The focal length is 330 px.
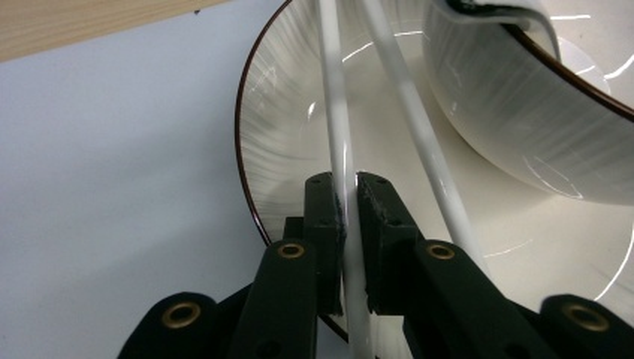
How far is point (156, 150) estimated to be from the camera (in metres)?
0.13

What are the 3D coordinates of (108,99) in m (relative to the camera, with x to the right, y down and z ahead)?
(-0.091, -0.035, 0.140)

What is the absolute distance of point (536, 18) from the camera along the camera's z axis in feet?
0.20

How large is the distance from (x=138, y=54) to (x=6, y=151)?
6.6 cm

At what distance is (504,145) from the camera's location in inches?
3.51

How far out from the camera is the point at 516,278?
0.380ft

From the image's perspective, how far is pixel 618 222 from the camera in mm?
126

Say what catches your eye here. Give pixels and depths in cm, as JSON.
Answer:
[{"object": "ribbed white bowl", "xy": [516, 112], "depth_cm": 7.7}]

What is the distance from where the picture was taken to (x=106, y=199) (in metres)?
0.12

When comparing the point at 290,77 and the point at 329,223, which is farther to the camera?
the point at 290,77

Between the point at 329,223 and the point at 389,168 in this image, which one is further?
the point at 389,168

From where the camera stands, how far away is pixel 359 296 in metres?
0.09

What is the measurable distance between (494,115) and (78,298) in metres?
0.14

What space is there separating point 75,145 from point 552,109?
0.530 ft

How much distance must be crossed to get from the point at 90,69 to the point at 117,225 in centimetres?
7.6

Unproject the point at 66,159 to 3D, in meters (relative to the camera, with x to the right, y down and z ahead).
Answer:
(-0.100, -0.008, 0.129)

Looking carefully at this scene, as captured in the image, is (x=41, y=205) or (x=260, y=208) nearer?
(x=260, y=208)

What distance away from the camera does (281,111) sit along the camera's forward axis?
0.12 m
